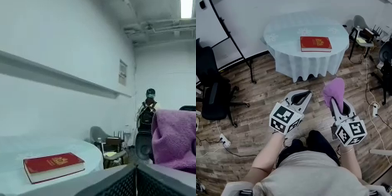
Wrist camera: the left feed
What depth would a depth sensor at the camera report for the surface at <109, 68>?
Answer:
It's 7.6 feet away.
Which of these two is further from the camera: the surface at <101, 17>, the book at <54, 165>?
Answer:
The more distant is the surface at <101, 17>.
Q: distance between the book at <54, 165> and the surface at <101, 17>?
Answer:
Around 7.7 feet.
